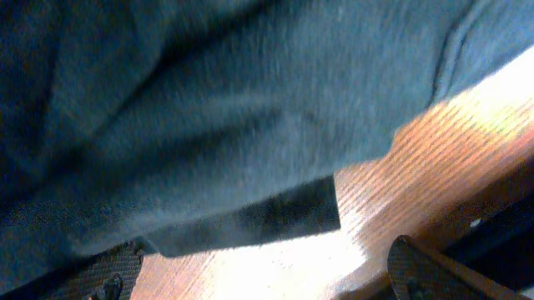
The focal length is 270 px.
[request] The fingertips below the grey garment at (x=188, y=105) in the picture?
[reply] yes
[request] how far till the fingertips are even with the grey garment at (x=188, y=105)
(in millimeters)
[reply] 8 millimeters
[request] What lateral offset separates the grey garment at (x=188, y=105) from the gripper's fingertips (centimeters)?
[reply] left 2.3 centimeters
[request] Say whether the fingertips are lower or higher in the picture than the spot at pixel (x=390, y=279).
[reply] higher
